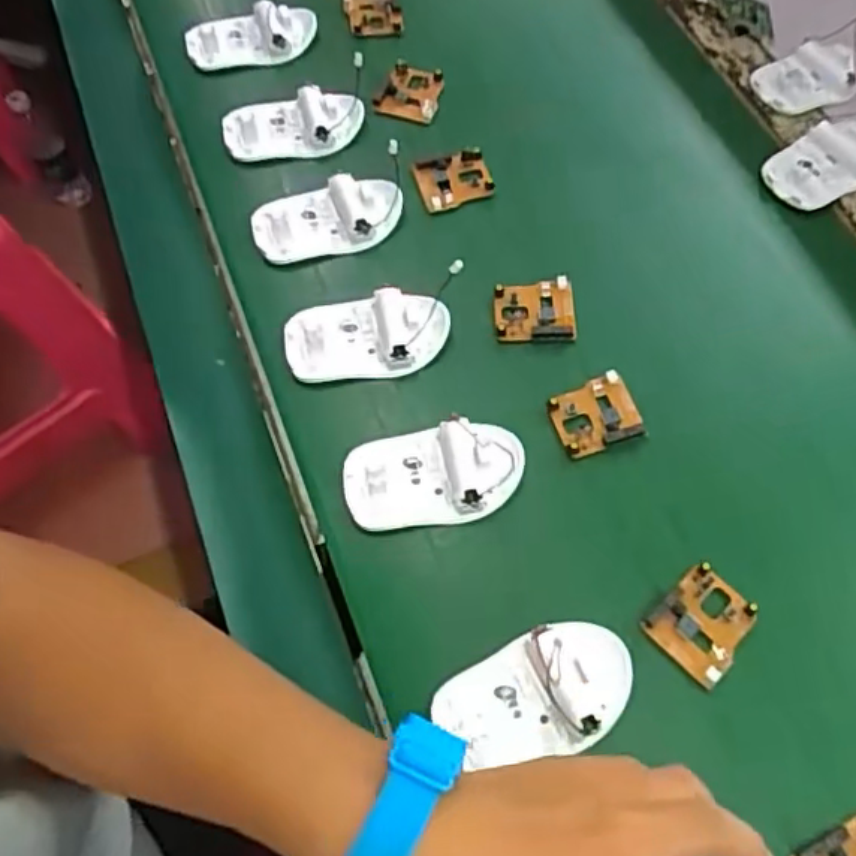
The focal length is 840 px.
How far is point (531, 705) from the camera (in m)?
0.394
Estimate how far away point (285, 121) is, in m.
0.592
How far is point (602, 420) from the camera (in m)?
0.489
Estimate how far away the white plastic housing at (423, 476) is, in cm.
46.1
